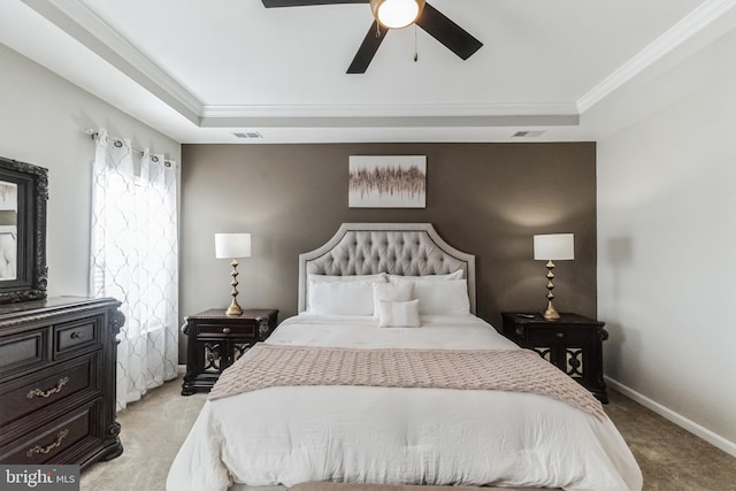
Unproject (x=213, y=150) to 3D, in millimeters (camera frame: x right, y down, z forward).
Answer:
(-1734, -1070, 3967)

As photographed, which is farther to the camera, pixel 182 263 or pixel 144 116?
pixel 182 263

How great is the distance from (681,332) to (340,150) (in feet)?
11.5

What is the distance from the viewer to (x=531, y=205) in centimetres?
387

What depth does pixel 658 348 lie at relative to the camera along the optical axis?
3.05 metres

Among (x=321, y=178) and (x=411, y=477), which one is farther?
(x=321, y=178)

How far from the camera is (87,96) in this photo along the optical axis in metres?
2.73

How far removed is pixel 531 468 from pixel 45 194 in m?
3.21

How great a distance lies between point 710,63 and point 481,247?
2.22 metres

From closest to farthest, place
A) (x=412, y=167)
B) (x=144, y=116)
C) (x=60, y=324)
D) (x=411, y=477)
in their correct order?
(x=411, y=477), (x=60, y=324), (x=144, y=116), (x=412, y=167)

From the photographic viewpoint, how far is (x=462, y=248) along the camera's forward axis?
3.90 metres

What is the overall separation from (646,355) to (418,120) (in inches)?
118

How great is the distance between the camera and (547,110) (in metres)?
3.38

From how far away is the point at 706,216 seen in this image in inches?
103

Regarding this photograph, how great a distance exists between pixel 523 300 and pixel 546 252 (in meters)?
0.72

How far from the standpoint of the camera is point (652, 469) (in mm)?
2225

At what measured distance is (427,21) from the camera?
1727mm

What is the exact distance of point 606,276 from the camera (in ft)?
12.2

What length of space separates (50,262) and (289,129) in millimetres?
2168

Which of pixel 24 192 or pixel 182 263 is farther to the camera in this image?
pixel 182 263

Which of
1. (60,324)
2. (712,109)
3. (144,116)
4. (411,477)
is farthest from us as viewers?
(144,116)

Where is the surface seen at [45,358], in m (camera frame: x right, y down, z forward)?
(-1.76, 0.61, 1.93)

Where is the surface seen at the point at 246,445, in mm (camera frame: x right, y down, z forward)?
(-545, 900, 1591)
